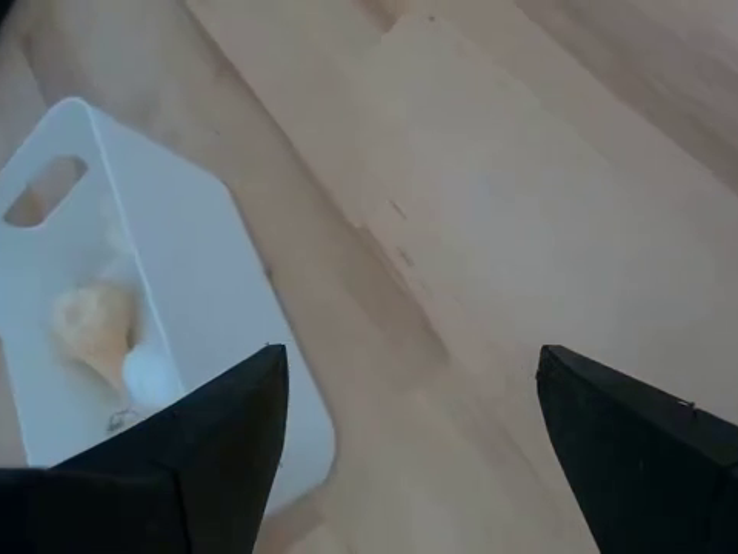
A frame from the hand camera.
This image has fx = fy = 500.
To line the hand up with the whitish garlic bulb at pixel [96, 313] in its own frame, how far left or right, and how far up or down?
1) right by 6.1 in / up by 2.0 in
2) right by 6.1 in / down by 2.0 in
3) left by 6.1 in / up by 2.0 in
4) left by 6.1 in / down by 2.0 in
4)
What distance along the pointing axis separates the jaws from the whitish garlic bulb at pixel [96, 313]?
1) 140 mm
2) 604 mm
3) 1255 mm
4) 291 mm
1)
